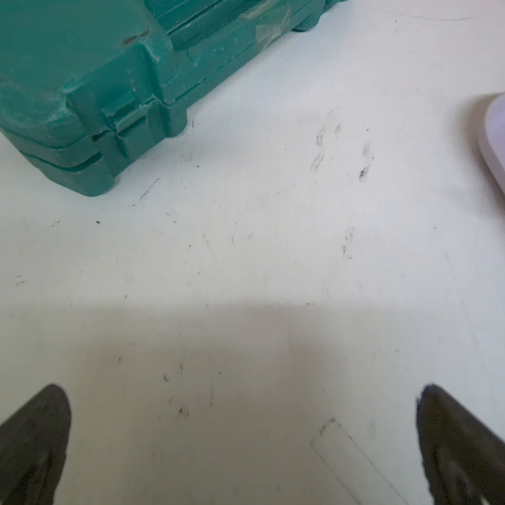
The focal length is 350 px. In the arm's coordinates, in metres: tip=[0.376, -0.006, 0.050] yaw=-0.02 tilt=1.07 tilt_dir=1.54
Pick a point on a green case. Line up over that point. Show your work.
Green case: at (90, 7)
Spot straight below the gripper: (242, 418)
Gap right in the image ≈ -0.069 m
Gap up in the image ≈ 0.144 m
Image right, in the arm's axes = (cos(yaw), sin(yaw)) = (cos(-0.02), sin(-0.02)) = (1.000, -0.020)
Image up, in the arm's axes = (-sin(yaw), cos(yaw)) = (0.020, 1.000)
Move = gap right × image right + gap up × image up = -0.069 × (1.000, -0.020) + 0.144 × (0.020, 1.000) = (-0.066, 0.145) m
Goal = tip + move = (0.376, -0.006) + (-0.066, 0.145) = (0.310, 0.139) m
Length of the move = √((-0.066)² + 0.145²) = 0.159 m
Lined up already (within 0.02 m)? 0.159 ≥ 0.02, so no
